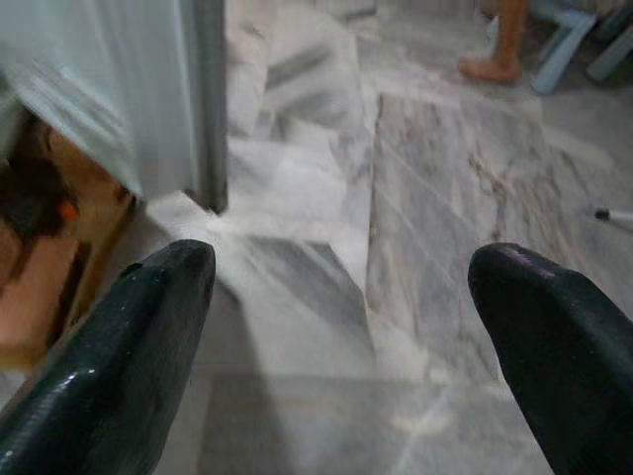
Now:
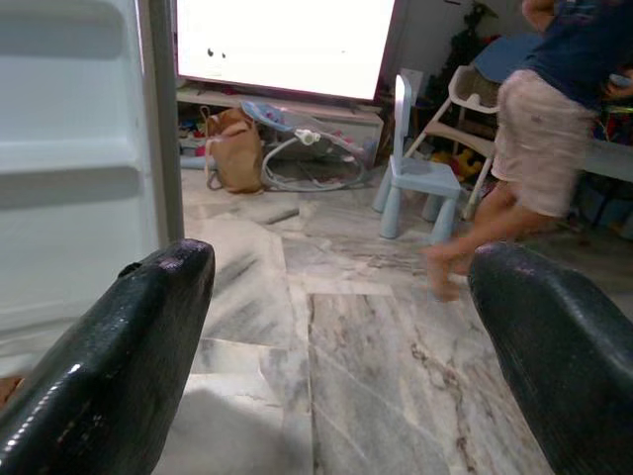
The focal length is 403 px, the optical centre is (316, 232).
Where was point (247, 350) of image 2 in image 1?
[319, 132]
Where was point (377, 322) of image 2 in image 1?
[441, 130]
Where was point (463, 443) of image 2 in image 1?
[497, 236]
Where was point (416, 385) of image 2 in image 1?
[467, 187]
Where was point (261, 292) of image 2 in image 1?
[334, 84]
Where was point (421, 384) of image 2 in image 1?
[472, 187]
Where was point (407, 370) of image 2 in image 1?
[461, 174]
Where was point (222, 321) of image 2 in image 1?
[296, 102]
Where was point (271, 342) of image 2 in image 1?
[340, 129]
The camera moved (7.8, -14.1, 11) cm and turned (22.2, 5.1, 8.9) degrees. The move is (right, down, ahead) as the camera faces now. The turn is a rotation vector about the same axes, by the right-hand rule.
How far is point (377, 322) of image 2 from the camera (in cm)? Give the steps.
Same point in image 1: (441, 130)
Lens distortion: small
With the camera's turn undone = (441, 130) rotated by (-22.2, -5.1, -8.9) degrees = (395, 274)
Disparity in y = 274 - 322 = -48 px
Pixels from centre = 274 - 232 = 42 px
Depth = (focal length × move down - pixels from centre × move ahead) / disparity = (403 × (-14.1) - 42 × 11) / (-48) = (-5682.3 - 462) / (-48) = -6144.3 / (-48) = 128.0 cm
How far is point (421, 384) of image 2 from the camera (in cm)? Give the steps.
Same point in image 1: (472, 187)
Lens distortion: small
With the camera's turn undone = (472, 187) rotated by (-22.2, -5.1, -8.9) degrees = (438, 323)
Disparity in y = 323 - 384 = -61 px
Pixels from centre = 323 - 232 = 91 px
Depth = (focal length × move down - pixels from centre × move ahead) / disparity = (403 × (-14.1) - 91 × 11) / (-61) = (-5682.3 - 1001) / (-61) = -6683.3 / (-61) = 109.6 cm
